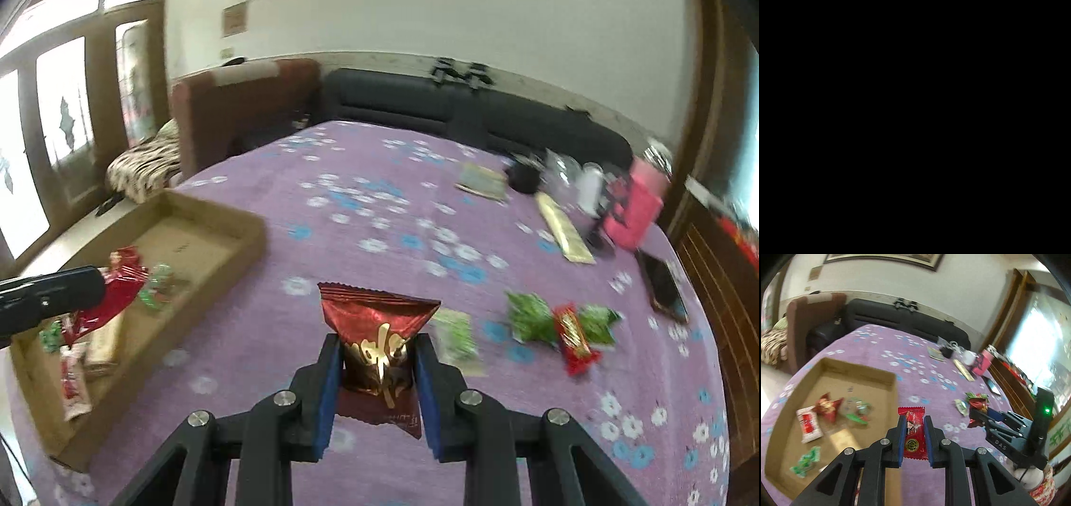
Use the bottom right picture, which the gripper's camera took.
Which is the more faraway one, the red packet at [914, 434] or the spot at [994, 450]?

The spot at [994, 450]

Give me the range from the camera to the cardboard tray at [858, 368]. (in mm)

Approximately 257 millimeters

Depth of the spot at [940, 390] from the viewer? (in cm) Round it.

Approximately 37 centimeters

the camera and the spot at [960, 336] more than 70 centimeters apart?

Yep

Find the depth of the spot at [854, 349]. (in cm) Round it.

Approximately 36 centimeters

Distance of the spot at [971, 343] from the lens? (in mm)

Approximately 1741 millimeters

